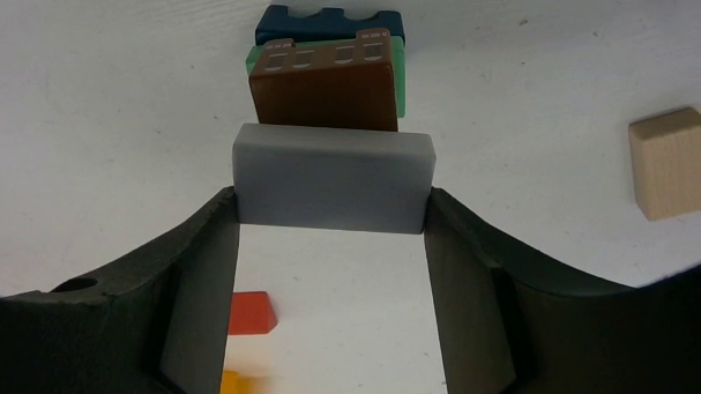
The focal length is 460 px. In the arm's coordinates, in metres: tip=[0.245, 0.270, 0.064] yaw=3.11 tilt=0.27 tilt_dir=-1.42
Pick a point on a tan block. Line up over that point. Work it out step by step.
Tan block: pixel (666, 141)
Where the gripper would land: (336, 186)
Gap right in the picture ≈ 0.158 m
Gap up in the picture ≈ -0.030 m, after correcting for the viewing angle (in raw pixels, the point is above the landing spot)
Picture right, in the arm's axes = (cos(yaw), sin(yaw)) = (cos(3.11), sin(3.11)) = (-1.000, 0.032)
Picture up, in the arm's axes = (-sin(yaw), cos(yaw)) = (-0.032, -1.000)
Move = gap right × picture right + gap up × picture up = 0.158 × (-1.000, 0.032) + (-0.030) × (-0.032, -1.000) = (-0.157, 0.035) m
Goal = tip + move = (0.245, 0.270) + (-0.157, 0.035) = (0.088, 0.305) m
Distance to move = √((-0.157)² + 0.035²) = 0.161 m
Lined up before moving (within 0.02 m)? 0.161 ≥ 0.02, so no
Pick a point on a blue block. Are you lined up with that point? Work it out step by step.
Blue block: pixel (327, 25)
Where the gripper would land: (336, 186)
Gap right in the picture ≈ -0.007 m
Gap up in the picture ≈ 0.030 m
Picture right, in the arm's axes = (cos(yaw), sin(yaw)) = (cos(3.11), sin(3.11)) = (-1.000, 0.032)
Picture up, in the arm's axes = (-sin(yaw), cos(yaw)) = (-0.032, -1.000)
Move = gap right × picture right + gap up × picture up = -0.007 × (-1.000, 0.032) + 0.030 × (-0.032, -1.000) = (0.006, -0.030) m
Goal = tip + move = (0.245, 0.270) + (0.006, -0.030) = (0.251, 0.240) m
Distance to move = √(0.006² + (-0.030)²) = 0.031 m
Lined up (within 0.02 m)? 0.031 ≥ 0.02, so no
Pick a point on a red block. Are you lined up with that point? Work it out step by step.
Red block: pixel (253, 314)
Where the gripper would land: (336, 186)
Gap right in the picture ≈ -0.063 m
Gap up in the picture ≈ -0.185 m
Picture right, in the arm's axes = (cos(yaw), sin(yaw)) = (cos(3.11), sin(3.11)) = (-1.000, 0.032)
Picture up, in the arm's axes = (-sin(yaw), cos(yaw)) = (-0.032, -1.000)
Move = gap right × picture right + gap up × picture up = -0.063 × (-1.000, 0.032) + (-0.185) × (-0.032, -1.000) = (0.069, 0.183) m
Goal = tip + move = (0.245, 0.270) + (0.069, 0.183) = (0.314, 0.453) m
Distance to move = √(0.069² + 0.183²) = 0.196 m
Lined up (within 0.02 m)? 0.196 ≥ 0.02, so no
